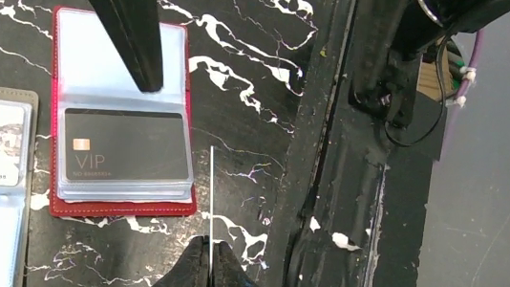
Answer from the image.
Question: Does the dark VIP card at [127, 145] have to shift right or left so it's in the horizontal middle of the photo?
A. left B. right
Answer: B

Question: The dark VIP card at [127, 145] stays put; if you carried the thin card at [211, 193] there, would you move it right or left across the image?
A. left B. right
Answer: A

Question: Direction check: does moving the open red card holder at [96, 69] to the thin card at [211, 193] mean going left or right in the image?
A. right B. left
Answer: A

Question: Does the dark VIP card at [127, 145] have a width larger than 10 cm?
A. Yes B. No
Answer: B

